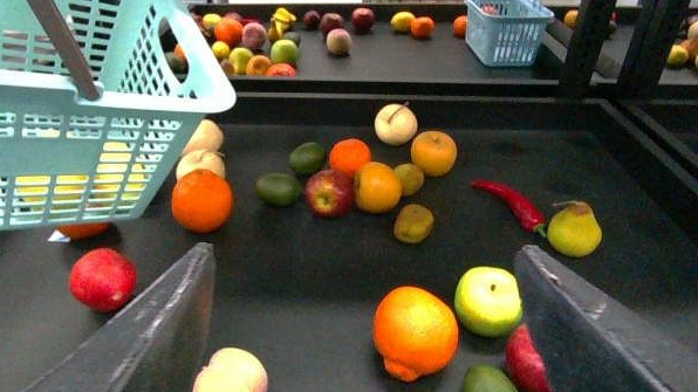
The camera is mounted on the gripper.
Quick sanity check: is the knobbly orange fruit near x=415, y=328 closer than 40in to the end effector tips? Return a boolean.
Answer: True
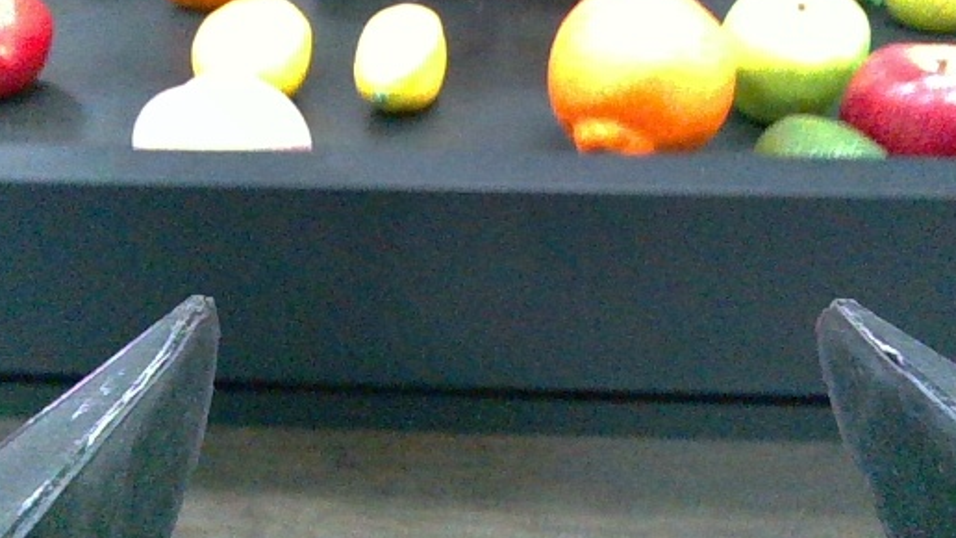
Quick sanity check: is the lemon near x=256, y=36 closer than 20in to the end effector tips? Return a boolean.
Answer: True
